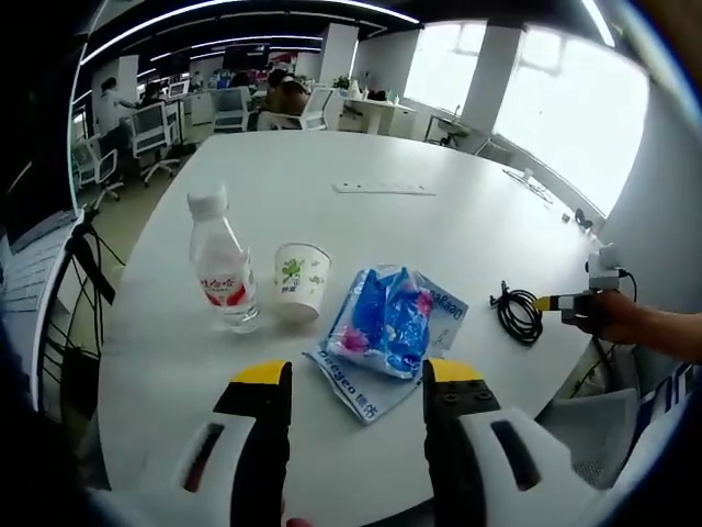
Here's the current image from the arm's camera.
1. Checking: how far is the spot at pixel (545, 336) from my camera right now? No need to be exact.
31 cm
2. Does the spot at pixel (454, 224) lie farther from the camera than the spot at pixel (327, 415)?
yes
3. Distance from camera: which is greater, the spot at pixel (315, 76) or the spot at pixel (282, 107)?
the spot at pixel (315, 76)
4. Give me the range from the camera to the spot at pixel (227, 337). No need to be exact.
23 cm
